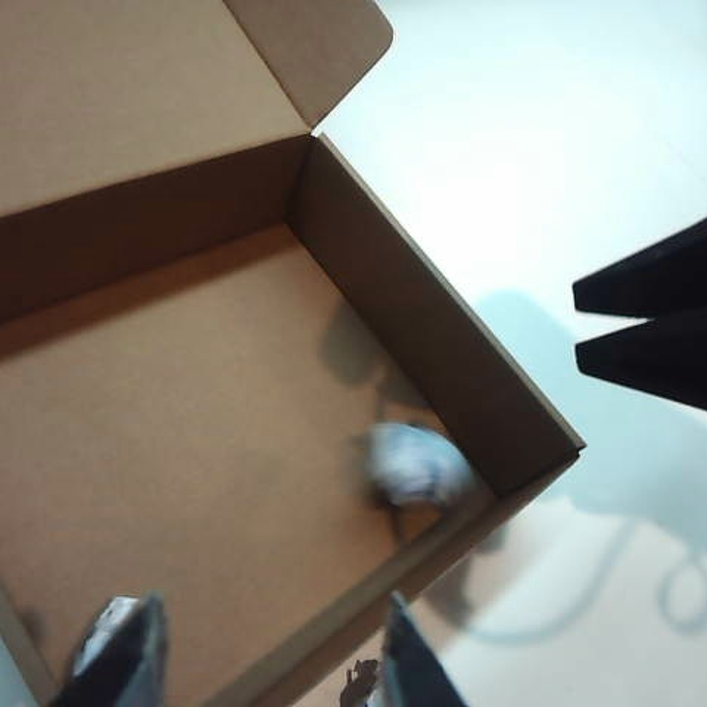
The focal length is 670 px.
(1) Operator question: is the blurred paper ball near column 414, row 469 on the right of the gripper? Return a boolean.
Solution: true
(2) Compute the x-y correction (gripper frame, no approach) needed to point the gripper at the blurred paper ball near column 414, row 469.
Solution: 4 cm to the right, 9 cm down
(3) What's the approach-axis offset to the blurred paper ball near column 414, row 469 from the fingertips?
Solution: 15 cm
